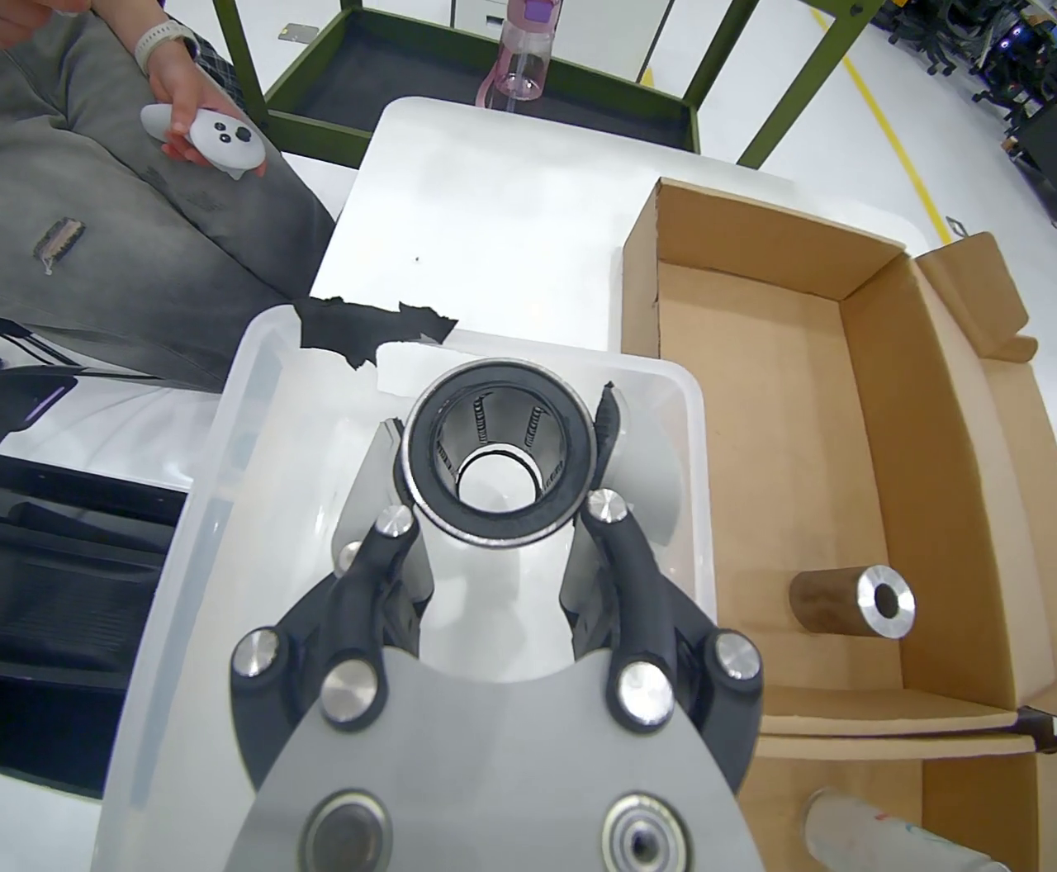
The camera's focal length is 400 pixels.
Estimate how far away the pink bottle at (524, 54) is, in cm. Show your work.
Actual size ≈ 7.5 cm
Edge pixels: (499, 46), (549, 63)
Size in the image = sqrt((549 - 499)^2 + (63 - 46)^2) = 53 px
Distance from the camera = focal length * actual size / size in the image = 400 * 7.5 / 53 = 56.6 cm
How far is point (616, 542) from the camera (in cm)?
8.2
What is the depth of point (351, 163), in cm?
56.4
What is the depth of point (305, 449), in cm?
24.4
